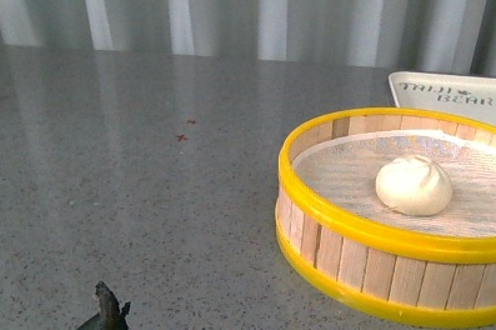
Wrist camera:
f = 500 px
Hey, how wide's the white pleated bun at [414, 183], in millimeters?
Approximately 56 mm
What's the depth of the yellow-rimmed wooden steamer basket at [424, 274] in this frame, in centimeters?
Approximately 29.5 cm
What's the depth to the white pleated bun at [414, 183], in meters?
Approximately 0.364 m
